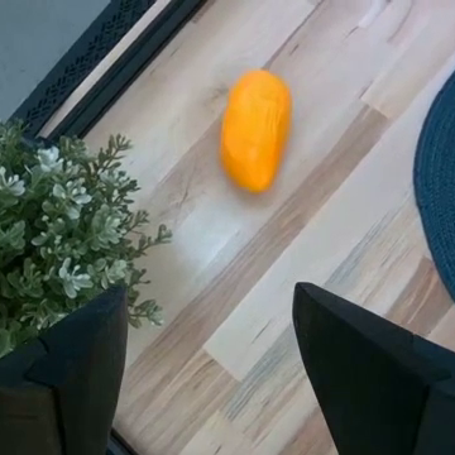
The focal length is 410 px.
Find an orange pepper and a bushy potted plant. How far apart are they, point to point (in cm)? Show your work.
Orange pepper: pixel (259, 101), depth: about 34.8 cm
Bushy potted plant: pixel (6, 225), depth: about 20.4 cm
Difference across the image: about 19.1 cm
Depth difference = 34.8 - 20.4 = 14.4 cm
Straight-line distance = sqrt(difference across the image^2 + depth difference^2) = sqrt(19.1^2 + 14.4^2) = 23.9 cm
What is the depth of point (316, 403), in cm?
33.9
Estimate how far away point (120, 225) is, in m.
0.227
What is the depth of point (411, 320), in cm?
33.9
